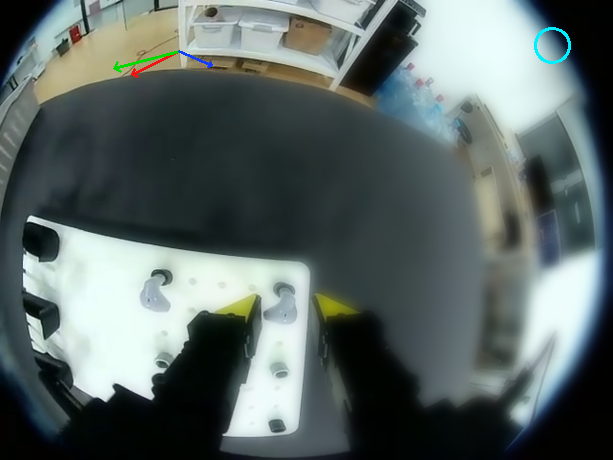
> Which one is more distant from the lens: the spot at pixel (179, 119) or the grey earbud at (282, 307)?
The spot at pixel (179, 119)
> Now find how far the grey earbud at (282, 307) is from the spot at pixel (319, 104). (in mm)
Approx. 193 millimetres
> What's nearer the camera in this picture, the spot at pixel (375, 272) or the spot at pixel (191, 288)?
The spot at pixel (191, 288)
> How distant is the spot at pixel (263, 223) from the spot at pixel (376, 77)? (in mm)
Approx. 1663 millimetres
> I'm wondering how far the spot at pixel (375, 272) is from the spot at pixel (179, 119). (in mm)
Approx. 215 millimetres
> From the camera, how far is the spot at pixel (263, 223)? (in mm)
Approx. 141 millimetres
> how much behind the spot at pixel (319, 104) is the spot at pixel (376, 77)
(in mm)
Approx. 980 millimetres
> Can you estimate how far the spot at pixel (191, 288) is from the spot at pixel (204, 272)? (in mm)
Approx. 14 millimetres
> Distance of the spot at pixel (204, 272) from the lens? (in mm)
Approx. 116 millimetres
